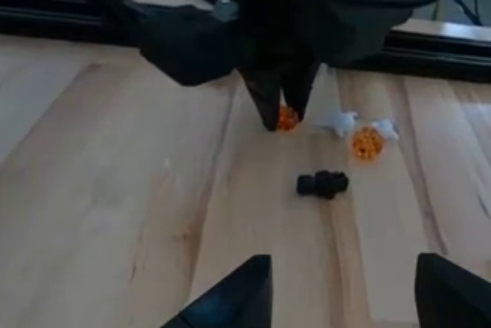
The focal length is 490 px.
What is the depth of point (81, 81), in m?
0.410
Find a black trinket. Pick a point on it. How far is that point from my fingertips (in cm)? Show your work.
Where the fingertips would meet: at (344, 272), depth ≈ 10.9 cm
Black trinket: at (322, 184), depth ≈ 31.9 cm
Forward = object depth − fingertip depth = 31.9 − 10.9 = 21.0 cm
Right of the fingertips ≈ 0.6 cm
Down from the fingertips ≈ -2.2 cm
Total distance = √(forward² + right² + down²) = √(21.0² + 0.6² + (-2.2)²) = 21.1 cm
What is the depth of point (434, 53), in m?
0.509
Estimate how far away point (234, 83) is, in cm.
43.9
